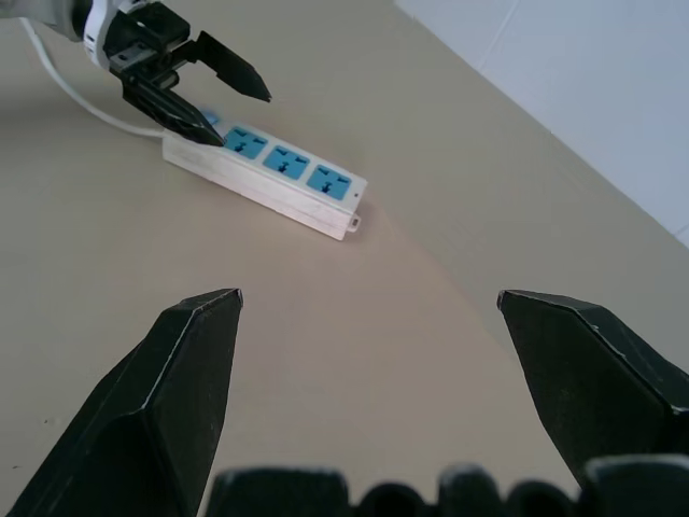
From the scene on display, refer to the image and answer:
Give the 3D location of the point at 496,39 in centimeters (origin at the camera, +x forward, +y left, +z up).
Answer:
(68.8, -25.5, 35.5)

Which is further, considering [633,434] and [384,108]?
[384,108]

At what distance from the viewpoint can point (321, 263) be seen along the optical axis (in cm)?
36.4

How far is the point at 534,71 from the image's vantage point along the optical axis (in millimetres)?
657

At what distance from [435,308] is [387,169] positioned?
0.175m

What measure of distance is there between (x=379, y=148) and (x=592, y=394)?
1.466ft

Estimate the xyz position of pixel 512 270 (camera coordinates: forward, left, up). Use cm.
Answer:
(43.8, -17.8, -1.4)

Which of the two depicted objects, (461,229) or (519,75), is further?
(519,75)

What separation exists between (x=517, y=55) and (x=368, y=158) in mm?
382

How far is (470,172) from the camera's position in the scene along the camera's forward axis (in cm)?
52.3

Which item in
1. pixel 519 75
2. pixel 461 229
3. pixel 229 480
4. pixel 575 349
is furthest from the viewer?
pixel 519 75

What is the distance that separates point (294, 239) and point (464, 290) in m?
0.165

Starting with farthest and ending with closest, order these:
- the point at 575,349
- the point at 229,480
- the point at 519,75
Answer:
the point at 519,75
the point at 575,349
the point at 229,480

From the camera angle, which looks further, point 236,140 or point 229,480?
point 236,140

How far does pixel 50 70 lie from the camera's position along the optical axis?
1.288 feet

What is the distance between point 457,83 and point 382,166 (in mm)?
299

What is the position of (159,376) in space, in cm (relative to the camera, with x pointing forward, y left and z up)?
(6.2, 2.6, -1.7)

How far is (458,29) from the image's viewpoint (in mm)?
735

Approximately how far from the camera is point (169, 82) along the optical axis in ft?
1.137

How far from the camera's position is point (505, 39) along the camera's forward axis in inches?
26.65

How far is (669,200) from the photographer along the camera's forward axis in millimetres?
569

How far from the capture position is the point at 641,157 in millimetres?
580
